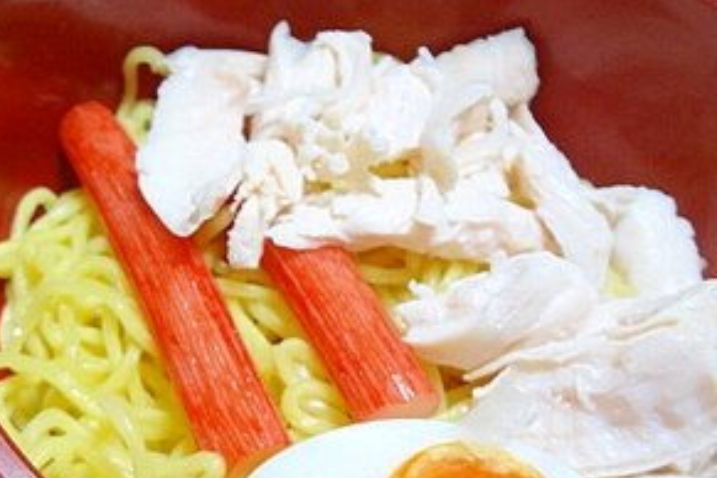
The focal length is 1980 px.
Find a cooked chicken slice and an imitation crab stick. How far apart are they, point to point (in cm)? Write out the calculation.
Cooked chicken slice: at (498, 311), depth ≈ 32.1 cm
Imitation crab stick: at (173, 299), depth ≈ 32.7 cm
Gap in the image plane ≈ 5.3 cm
Depth gap = 32.7 - 32.1 = 0.6 cm
Total distance = sqrt(gap in the image plane^2 + depth gap^2) = sqrt(5.3^2 + 0.6^2) = 5.3 cm
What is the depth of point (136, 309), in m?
0.338
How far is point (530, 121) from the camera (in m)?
0.357
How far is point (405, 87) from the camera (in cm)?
34.5
